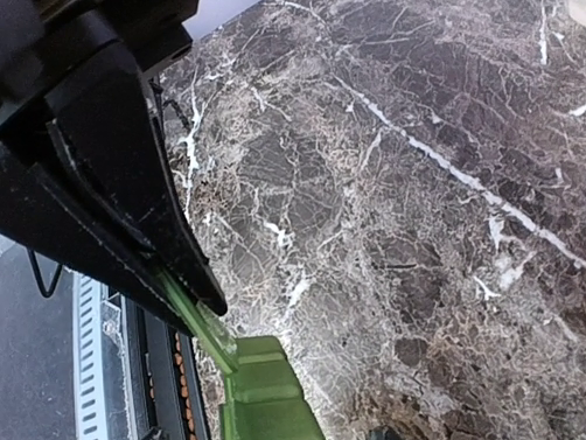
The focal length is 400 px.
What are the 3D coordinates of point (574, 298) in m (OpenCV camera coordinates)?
(0.144, 0.037, 0.166)

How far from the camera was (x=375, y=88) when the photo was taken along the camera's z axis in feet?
1.003

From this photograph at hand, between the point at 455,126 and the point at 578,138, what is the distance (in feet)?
0.277

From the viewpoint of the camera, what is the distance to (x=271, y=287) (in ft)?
0.824

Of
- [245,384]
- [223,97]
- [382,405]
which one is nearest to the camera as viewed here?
[245,384]

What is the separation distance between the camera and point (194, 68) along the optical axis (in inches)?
18.55

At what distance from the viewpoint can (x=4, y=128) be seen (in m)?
0.064

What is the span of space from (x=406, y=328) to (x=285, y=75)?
0.268 metres

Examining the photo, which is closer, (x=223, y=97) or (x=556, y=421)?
(x=556, y=421)

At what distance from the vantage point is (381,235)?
23.7 centimetres

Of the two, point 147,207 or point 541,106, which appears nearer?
point 147,207

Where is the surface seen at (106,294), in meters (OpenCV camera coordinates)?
(-0.160, 0.063, 0.315)

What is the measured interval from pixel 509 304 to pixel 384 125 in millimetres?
155

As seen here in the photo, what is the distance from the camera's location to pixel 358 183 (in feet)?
0.865

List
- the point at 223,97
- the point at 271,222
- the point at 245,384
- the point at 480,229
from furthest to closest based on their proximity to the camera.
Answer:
the point at 223,97
the point at 271,222
the point at 480,229
the point at 245,384

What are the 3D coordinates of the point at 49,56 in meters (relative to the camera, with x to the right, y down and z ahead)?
(-0.047, -0.033, 0.064)

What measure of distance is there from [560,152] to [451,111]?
0.271 feet

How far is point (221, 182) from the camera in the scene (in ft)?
1.072

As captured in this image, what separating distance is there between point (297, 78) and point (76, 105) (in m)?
0.313

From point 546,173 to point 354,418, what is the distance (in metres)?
0.178

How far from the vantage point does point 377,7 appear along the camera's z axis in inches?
14.52

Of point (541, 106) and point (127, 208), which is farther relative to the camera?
point (541, 106)

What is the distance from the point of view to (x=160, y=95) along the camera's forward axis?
0.469 metres
